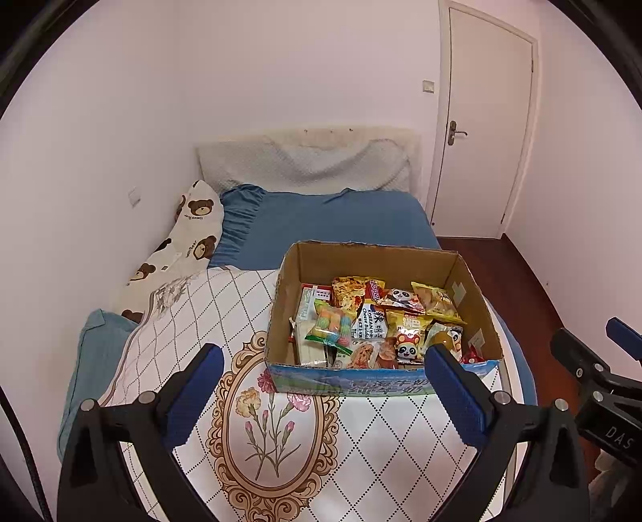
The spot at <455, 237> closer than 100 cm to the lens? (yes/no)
no
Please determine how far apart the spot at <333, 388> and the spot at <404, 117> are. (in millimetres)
1617 mm
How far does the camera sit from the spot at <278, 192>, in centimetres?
158.5 cm
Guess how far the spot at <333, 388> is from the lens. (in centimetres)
31.3 cm
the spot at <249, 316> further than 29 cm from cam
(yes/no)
yes
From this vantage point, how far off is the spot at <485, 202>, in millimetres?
1675 mm
